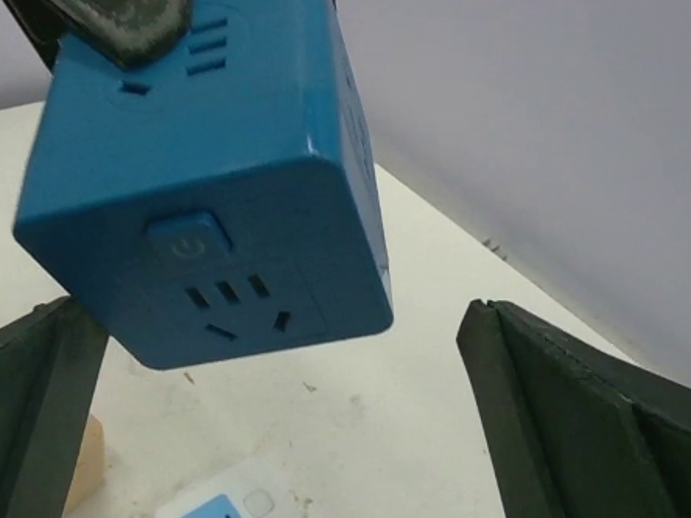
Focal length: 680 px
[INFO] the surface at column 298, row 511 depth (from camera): 416 mm
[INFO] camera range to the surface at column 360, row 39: 798 mm
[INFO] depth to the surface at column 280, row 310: 141 mm
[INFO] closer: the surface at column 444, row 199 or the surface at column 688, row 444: The surface at column 688, row 444
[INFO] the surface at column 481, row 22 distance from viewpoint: 673 mm
